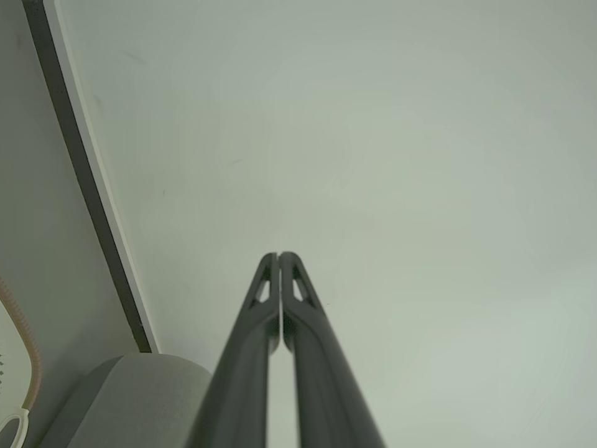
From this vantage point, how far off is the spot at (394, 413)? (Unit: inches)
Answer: I'd estimate 43.1 in.
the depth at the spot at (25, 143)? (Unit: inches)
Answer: It's 20.6 in away.
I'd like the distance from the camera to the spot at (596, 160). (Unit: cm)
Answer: The spot at (596, 160) sits about 66.8 cm away.
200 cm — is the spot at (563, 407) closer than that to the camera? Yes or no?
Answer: yes
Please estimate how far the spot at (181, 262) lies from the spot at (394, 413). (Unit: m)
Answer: ~0.940 m
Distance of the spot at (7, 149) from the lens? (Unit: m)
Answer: Roughly 0.486 m.
